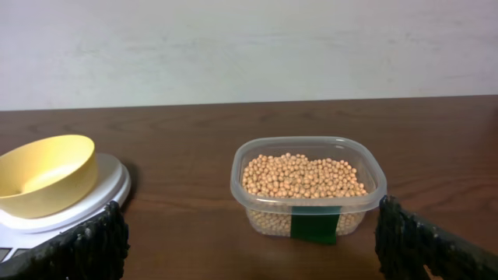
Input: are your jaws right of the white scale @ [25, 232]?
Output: Yes.
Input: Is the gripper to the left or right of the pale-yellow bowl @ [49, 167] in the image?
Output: right
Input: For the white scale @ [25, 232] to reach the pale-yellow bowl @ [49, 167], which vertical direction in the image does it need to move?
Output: up
